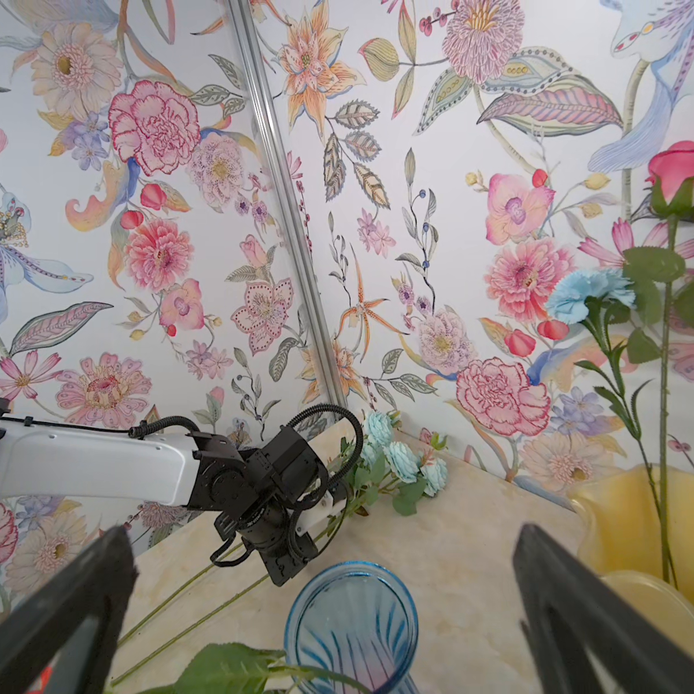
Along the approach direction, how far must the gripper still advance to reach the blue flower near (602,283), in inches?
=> 10.8
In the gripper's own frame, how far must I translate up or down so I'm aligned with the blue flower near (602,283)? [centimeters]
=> down by 3.2
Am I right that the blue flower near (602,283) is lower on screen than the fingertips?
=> no
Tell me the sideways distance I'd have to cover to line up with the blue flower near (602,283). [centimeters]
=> right by 25.3
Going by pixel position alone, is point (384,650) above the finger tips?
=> no
